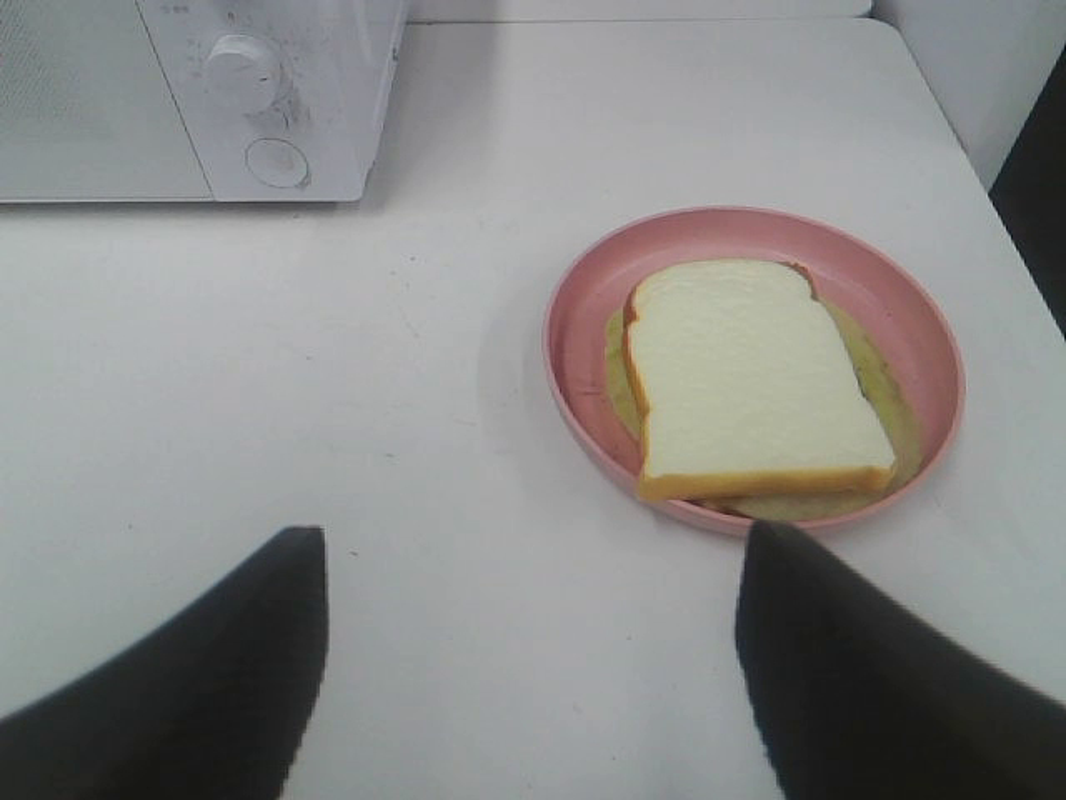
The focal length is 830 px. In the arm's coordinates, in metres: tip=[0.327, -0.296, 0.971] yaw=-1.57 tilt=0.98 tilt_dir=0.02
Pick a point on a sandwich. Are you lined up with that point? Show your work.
Sandwich: pixel (757, 384)
Where the gripper would land if lowered vertically: below the picture
Offset right in the picture ≈ 0.103 m
Offset up in the picture ≈ 0.168 m
Picture right, in the arm's axes = (cos(yaw), sin(yaw)) = (cos(-1.57), sin(-1.57)) = (0.001, -1.000)
Picture up, in the arm's axes = (-sin(yaw), cos(yaw)) = (1.000, 0.001)
Move = offset right · picture right + offset up · picture up = 0.103 · (0.001, -1.000) + 0.168 · (1.000, 0.001) = (0.168, -0.103) m
New position = tip + move = (0.327, -0.296) + (0.168, -0.103) = (0.495, -0.399) m
Distance to move = √(0.168² + (-0.103)²) = 0.197 m
Lined up (within 0.02 m)? 0.197 ≥ 0.02, so no
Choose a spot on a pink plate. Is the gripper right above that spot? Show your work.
Pink plate: pixel (585, 319)
Where the gripper would land if lowered vertically: below the picture
Offset right in the picture ≈ 0.031 m
Offset up in the picture ≈ 0.242 m
Picture right, in the arm's axes = (cos(yaw), sin(yaw)) = (cos(-1.57), sin(-1.57)) = (0.001, -1.000)
Picture up, in the arm's axes = (-sin(yaw), cos(yaw)) = (1.000, 0.001)
Move = offset right · picture right + offset up · picture up = 0.031 · (0.001, -1.000) + 0.242 · (1.000, 0.001) = (0.242, -0.031) m
New position = tip + move = (0.327, -0.296) + (0.242, -0.031) = (0.569, -0.327) m
Distance to move = √(0.242² + (-0.031)²) = 0.244 m
Lined up (within 0.02 m)? 0.244 ≥ 0.02, so no
